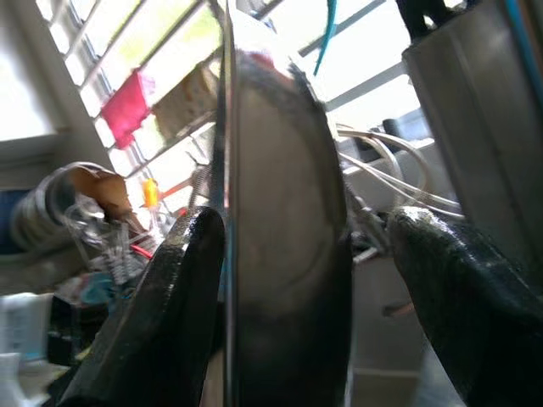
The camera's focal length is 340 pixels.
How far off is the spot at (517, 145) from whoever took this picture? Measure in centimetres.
About 23.7 centimetres from the camera.
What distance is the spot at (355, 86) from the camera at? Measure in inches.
22.9 inches.
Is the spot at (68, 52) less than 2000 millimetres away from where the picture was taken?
yes
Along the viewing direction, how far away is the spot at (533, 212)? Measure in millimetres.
Depth: 244 millimetres.
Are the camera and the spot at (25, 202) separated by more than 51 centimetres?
yes
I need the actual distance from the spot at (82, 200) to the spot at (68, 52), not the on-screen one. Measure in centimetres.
approx 53.1 centimetres
